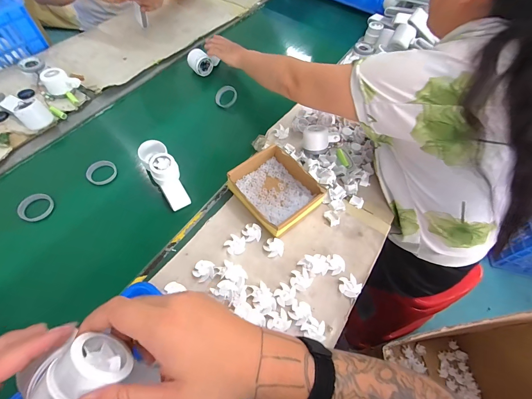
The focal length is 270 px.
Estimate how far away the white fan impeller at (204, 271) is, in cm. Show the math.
Endpoints: (192, 271), (216, 271)
Actual size ≈ 4.4 cm
Size in pixels = 216 - 192 = 24 px
Depth = focal length * actual size / size in pixels = 270 * 4.4 / 24 = 49.5 cm
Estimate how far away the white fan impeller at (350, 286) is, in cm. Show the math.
Endpoints: (350, 273), (350, 298)
Actual size ≈ 4.6 cm
Size in pixels = 298 - 273 = 25 px
Depth = focal length * actual size / size in pixels = 270 * 4.6 / 25 = 49.7 cm
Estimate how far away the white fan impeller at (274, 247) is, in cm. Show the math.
Endpoints: (262, 247), (284, 247)
Actual size ≈ 4.2 cm
Size in pixels = 284 - 262 = 22 px
Depth = focal length * actual size / size in pixels = 270 * 4.2 / 22 = 51.5 cm
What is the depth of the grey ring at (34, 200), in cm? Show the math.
Endpoints: (16, 208), (54, 208)
Actual size ≈ 7.7 cm
Size in pixels = 54 - 16 = 38 px
Depth = focal length * actual size / size in pixels = 270 * 7.7 / 38 = 54.7 cm
